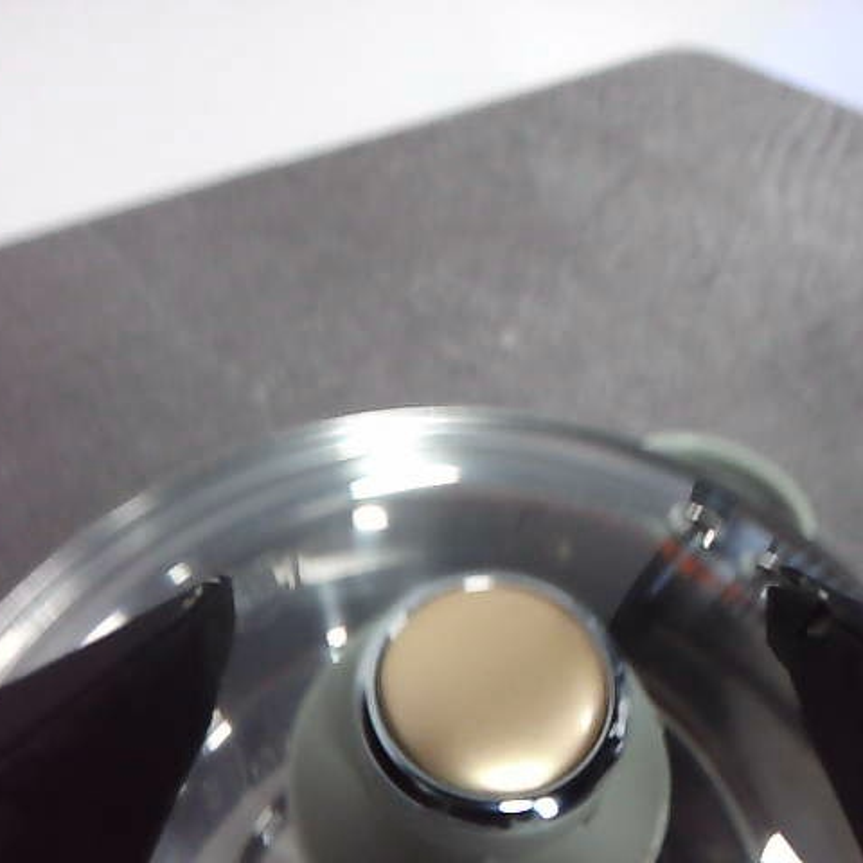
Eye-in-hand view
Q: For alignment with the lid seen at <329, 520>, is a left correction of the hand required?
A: Yes.
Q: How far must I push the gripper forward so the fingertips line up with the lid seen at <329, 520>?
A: 4.3 in more.
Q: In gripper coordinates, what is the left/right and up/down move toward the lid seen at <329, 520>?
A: It's 2.1 in left and 1.6 in down in the gripper's frame.
